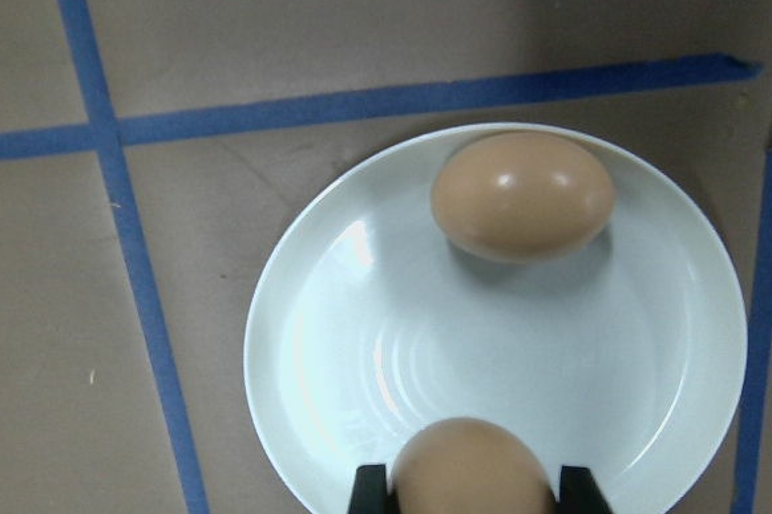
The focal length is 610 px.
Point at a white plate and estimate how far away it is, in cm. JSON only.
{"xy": [383, 381], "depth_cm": 24.4}
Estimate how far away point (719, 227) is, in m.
0.225
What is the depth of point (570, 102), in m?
0.212
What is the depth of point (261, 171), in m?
0.222
